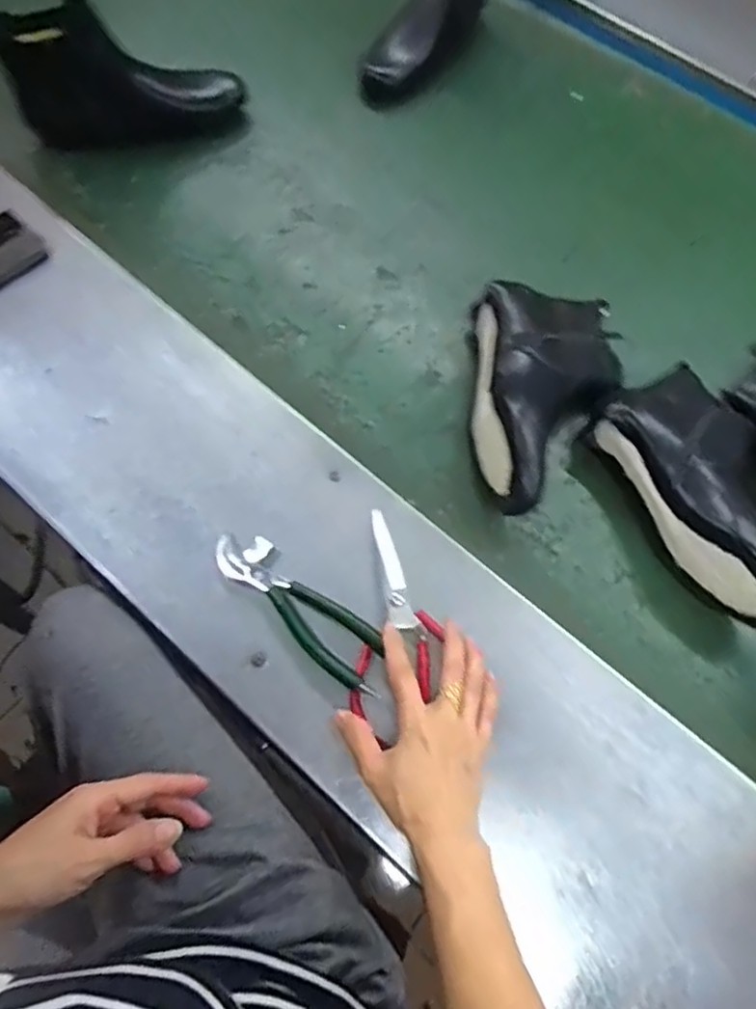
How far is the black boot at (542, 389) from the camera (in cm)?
66.0
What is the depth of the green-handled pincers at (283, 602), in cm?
56.3
